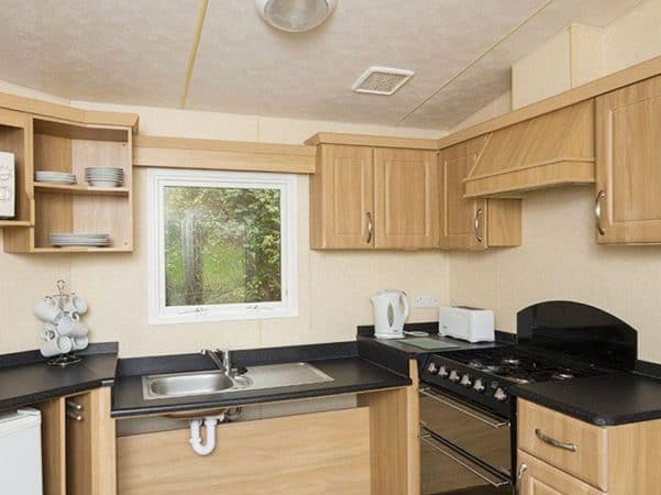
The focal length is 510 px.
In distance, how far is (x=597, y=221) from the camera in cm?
213

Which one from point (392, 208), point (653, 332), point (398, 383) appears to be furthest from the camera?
point (392, 208)

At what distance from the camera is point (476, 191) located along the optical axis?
2645 millimetres

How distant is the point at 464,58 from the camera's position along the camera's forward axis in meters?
2.61

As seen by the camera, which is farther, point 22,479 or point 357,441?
point 357,441

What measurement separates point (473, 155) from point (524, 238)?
21.4 inches

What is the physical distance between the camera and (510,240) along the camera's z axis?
9.53ft

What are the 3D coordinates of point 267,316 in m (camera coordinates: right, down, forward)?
(-0.38, 0.42, 3.05)

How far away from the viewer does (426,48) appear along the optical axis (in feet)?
8.10

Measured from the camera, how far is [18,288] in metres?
2.43

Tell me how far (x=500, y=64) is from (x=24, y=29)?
2.22 meters

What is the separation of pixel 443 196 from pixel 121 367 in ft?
6.93

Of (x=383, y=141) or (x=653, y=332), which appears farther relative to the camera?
(x=383, y=141)

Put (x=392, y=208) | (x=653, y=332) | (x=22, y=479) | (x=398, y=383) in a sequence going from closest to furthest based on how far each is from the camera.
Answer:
(x=22, y=479) < (x=653, y=332) < (x=398, y=383) < (x=392, y=208)

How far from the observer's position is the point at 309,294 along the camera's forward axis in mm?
3155

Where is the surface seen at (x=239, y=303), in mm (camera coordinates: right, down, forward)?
(-553, 334, 3024)

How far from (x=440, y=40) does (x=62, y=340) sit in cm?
231

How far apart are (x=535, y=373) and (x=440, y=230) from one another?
1.14m

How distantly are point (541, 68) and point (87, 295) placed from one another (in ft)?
8.46

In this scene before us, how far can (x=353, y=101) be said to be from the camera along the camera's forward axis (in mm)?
2947

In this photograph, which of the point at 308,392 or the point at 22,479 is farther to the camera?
the point at 308,392

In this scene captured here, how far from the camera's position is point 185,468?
265 centimetres

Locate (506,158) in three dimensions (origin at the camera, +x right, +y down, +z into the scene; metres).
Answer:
(0.85, -0.43, 2.52)
